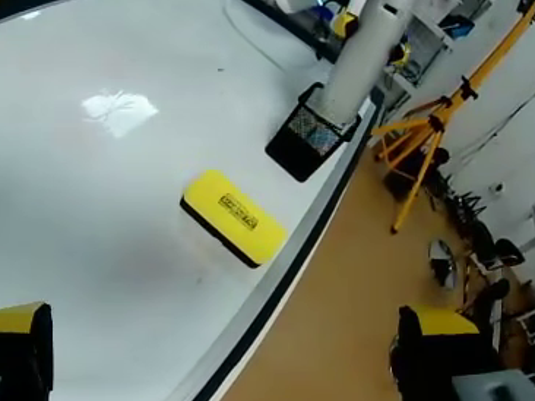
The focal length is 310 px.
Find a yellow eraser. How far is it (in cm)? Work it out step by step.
Pixel: (225, 212)
Edge pixels: (193, 183), (273, 253)
Size in the image = √((273 − 193)² + (253 − 183)²) = 106 px
Physical size ≈ 10.8 cm
Distance from the camera = focal length × physical size / size in the image = 310 × 10.8 / 106 = 31.6 cm
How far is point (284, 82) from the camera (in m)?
0.538
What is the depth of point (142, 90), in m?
0.398
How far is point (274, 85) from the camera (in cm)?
52.1
